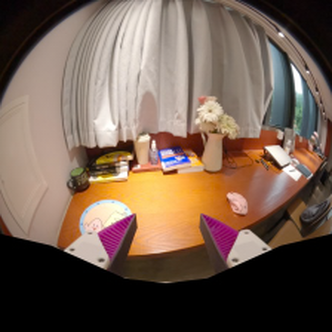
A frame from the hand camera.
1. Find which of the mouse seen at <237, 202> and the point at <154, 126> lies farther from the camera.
The point at <154, 126>.
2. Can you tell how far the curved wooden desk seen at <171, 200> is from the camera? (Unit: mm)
510 mm.
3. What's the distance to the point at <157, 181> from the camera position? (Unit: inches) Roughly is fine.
24 in.
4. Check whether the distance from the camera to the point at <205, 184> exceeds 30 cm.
Yes.
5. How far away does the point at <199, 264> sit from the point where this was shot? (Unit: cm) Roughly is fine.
87 cm.
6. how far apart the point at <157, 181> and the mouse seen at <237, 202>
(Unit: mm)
373 mm.
